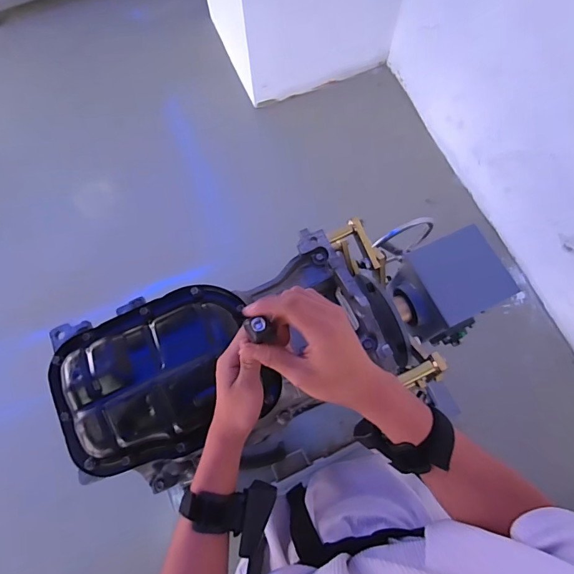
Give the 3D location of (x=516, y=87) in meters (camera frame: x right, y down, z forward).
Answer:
(0.761, -0.659, 1.350)

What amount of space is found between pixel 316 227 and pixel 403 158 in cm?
51.6

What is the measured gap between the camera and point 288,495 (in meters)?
0.644

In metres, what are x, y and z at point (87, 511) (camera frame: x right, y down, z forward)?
(-0.965, 1.086, 1.924)

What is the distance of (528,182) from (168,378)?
1435 mm

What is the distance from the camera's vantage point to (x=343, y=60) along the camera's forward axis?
1803 millimetres

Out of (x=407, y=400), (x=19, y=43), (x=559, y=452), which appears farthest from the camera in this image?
(x=19, y=43)

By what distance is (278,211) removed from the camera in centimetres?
215.3

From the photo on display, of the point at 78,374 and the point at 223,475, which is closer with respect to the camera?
the point at 223,475

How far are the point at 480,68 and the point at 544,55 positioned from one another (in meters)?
0.275

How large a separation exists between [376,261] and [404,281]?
13.4 cm

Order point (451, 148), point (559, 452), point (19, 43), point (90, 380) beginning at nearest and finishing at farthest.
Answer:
1. point (90, 380)
2. point (559, 452)
3. point (451, 148)
4. point (19, 43)

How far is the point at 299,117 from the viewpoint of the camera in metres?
1.988

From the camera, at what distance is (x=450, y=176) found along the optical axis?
5.786ft

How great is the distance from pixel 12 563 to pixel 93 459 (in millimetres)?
1889

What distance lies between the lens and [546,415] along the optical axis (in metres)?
1.547

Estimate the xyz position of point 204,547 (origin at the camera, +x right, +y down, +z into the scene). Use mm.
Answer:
(-82, 259, 396)

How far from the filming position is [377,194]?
192.9 centimetres

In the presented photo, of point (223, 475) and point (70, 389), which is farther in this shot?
point (70, 389)

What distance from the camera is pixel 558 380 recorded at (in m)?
1.507

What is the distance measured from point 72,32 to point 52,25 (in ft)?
0.294

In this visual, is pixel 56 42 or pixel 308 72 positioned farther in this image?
pixel 56 42

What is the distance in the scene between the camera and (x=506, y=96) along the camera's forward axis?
140.4cm
